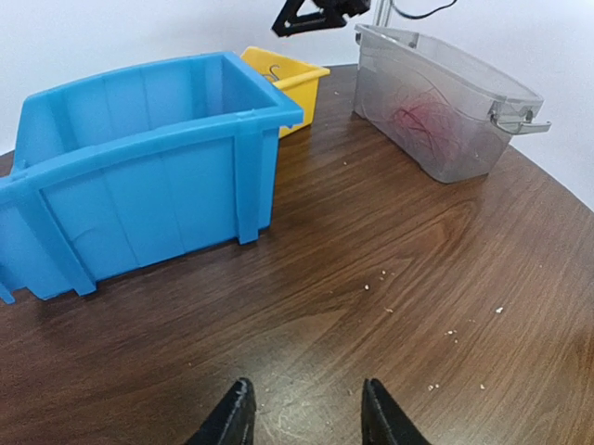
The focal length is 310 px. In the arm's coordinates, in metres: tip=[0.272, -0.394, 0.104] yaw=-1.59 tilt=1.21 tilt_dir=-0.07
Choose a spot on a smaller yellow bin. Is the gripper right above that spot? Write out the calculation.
Smaller yellow bin: at (295, 78)
Going straight down, the gripper lands at: (287, 432)
Offset right in the picture ≈ -0.015 m (measured in the arm's xy plane; from this camera angle, the point appears right of the landing spot)
Offset up in the picture ≈ 0.311 m
Picture right, in the arm's axes = (cos(yaw), sin(yaw)) = (cos(-1.59), sin(-1.59)) = (-0.019, -1.000)
Picture up, in the arm's axes = (-sin(yaw), cos(yaw)) = (1.000, -0.019)
Move = offset right · picture right + offset up · picture up = -0.015 · (-0.019, -1.000) + 0.311 · (1.000, -0.019) = (0.311, 0.009) m
New position = tip + move = (0.272, -0.394) + (0.311, 0.009) = (0.583, -0.385) m
Length of the move = √(0.311² + 0.009²) = 0.311 m
Lined up (within 0.02 m)? 0.311 ≥ 0.02, so no
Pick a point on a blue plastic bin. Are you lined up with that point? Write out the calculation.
Blue plastic bin: at (145, 162)
Going straight down, the gripper lands at: (287, 432)
Offset right in the picture ≈ -0.095 m
Offset up in the picture ≈ 0.110 m
Picture right, in the arm's axes = (cos(yaw), sin(yaw)) = (cos(-1.59), sin(-1.59)) = (-0.019, -1.000)
Picture up, in the arm's axes = (-sin(yaw), cos(yaw)) = (1.000, -0.019)
Move = offset right · picture right + offset up · picture up = -0.095 · (-0.019, -1.000) + 0.110 · (1.000, -0.019) = (0.112, 0.093) m
New position = tip + move = (0.272, -0.394) + (0.112, 0.093) = (0.384, -0.301) m
Length of the move = √(0.112² + 0.093²) = 0.146 m
Lined up (within 0.02 m)? 0.146 ≥ 0.02, so no
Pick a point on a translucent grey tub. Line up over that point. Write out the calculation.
Translucent grey tub: at (450, 108)
Going straight down, the gripper lands at: (287, 432)
Offset right in the picture ≈ 0.147 m
Offset up in the picture ≈ 0.264 m
Picture right, in the arm's axes = (cos(yaw), sin(yaw)) = (cos(-1.59), sin(-1.59)) = (-0.019, -1.000)
Picture up, in the arm's axes = (-sin(yaw), cos(yaw)) = (1.000, -0.019)
Move = offset right · picture right + offset up · picture up = 0.147 · (-0.019, -1.000) + 0.264 · (1.000, -0.019) = (0.261, -0.152) m
New position = tip + move = (0.272, -0.394) + (0.261, -0.152) = (0.533, -0.546) m
Length of the move = √(0.261² + (-0.152)²) = 0.302 m
Lined up before moving (within 0.02 m)? 0.302 ≥ 0.02, so no
